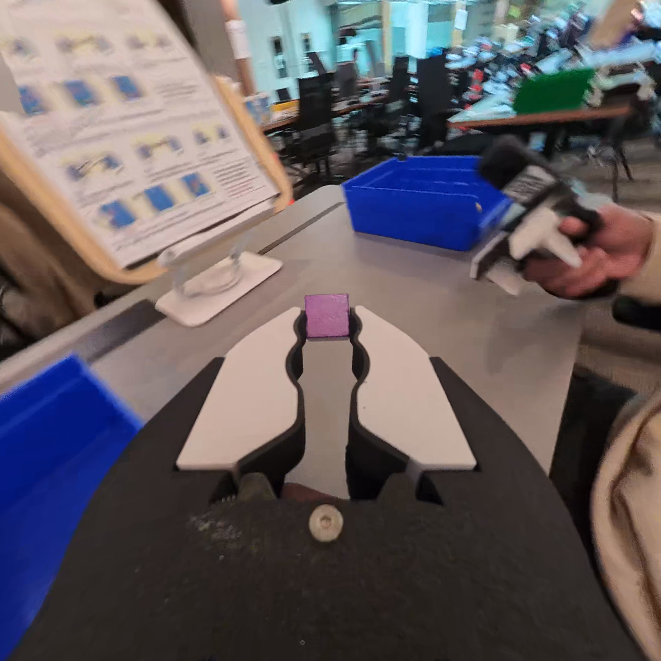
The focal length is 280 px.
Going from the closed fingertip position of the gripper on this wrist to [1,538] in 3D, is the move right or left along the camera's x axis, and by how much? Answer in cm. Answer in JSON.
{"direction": "left", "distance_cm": 31.6}

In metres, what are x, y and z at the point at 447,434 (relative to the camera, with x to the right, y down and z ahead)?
(0.029, 0.026, 0.068)

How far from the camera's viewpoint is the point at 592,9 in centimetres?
346.2

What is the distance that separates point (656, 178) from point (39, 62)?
3.501 m

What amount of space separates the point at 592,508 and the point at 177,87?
767mm

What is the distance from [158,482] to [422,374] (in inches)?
2.90

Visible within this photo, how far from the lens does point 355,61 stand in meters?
2.879

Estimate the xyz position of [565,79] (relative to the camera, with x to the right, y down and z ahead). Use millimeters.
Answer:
(1019, -1091, 1205)

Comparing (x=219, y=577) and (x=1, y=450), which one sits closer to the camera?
(x=219, y=577)

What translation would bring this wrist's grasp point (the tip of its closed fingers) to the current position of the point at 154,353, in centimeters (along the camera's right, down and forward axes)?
(-27.8, 4.6, 29.7)

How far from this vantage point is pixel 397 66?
2.888m

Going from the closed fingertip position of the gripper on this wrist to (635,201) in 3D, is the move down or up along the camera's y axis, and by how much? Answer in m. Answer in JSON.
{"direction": "up", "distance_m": 0.897}

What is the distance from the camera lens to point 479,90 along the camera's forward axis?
4.368m

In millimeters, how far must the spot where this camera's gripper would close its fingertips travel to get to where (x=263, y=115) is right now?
3071

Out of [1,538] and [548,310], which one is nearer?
[1,538]

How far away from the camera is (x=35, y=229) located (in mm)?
1259

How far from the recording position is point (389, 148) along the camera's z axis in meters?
3.759

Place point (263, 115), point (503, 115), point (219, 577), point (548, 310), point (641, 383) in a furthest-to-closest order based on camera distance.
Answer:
point (263, 115)
point (503, 115)
point (641, 383)
point (548, 310)
point (219, 577)

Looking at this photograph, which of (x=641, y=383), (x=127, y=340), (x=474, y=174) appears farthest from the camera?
(x=641, y=383)

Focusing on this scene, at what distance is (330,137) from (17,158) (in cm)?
322.6

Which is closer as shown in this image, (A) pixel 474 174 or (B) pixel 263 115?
(A) pixel 474 174

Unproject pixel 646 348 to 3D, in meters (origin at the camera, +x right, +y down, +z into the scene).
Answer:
(1.250, 0.070, 1.096)

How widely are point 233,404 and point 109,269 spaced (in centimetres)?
38.1

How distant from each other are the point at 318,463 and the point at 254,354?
212 millimetres

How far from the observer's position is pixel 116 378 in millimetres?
412

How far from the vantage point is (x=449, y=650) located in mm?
37

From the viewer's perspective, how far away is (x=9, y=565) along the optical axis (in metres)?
0.248
